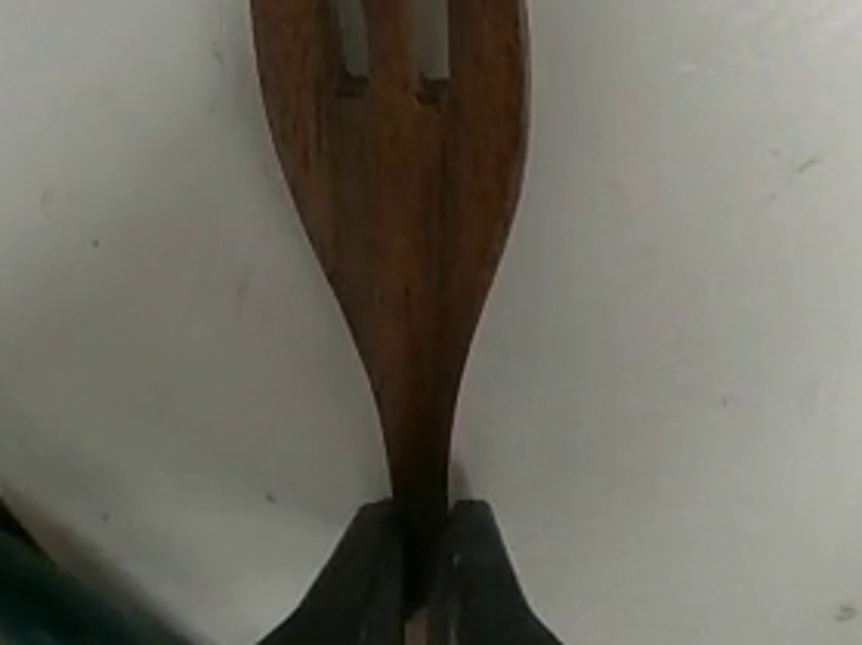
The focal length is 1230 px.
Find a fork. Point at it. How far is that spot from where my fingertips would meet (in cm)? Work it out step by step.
Where the fingertips would meet: at (432, 528), depth ≈ 14.9 cm
Fork: at (403, 162), depth ≈ 11.4 cm
Forward = object depth - fingertip depth = 11.4 - 14.9 = -3.5 cm
Right of the fingertips ≈ -0.2 cm
Down from the fingertips ≈ -3.9 cm
Distance = √(forward² + right² + down²) = √((-3.5)² + (-0.2)² + (-3.9)²) = 5.2 cm
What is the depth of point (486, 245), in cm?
12.0
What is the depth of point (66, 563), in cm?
15.5
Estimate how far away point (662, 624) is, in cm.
16.9
